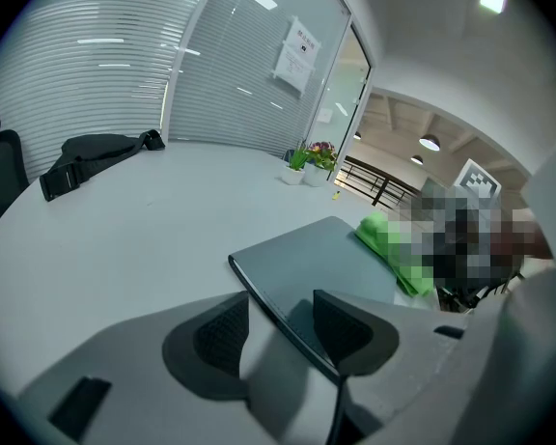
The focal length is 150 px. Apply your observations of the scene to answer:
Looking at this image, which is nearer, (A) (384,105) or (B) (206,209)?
(B) (206,209)

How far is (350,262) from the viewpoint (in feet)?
0.538

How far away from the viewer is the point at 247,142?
2.805 ft

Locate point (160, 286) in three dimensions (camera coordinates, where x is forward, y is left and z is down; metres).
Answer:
(0.091, 0.092, 0.050)

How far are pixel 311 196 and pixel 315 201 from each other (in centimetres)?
2.9

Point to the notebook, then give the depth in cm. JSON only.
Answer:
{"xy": [321, 258], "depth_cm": 15.7}

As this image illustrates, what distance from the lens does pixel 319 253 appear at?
0.535ft

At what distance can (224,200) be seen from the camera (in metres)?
0.230

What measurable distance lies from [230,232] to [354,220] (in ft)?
0.952

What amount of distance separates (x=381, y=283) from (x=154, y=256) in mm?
242

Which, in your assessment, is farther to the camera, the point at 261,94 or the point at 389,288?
the point at 261,94

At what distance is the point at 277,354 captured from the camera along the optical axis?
78mm

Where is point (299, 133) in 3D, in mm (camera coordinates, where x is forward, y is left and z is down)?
(1121, -185, -761)

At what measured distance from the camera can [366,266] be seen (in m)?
0.162

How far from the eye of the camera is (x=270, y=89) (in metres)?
0.710

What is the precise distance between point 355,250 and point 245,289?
154 millimetres

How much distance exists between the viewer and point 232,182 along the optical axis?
304mm

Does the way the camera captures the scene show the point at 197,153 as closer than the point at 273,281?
No
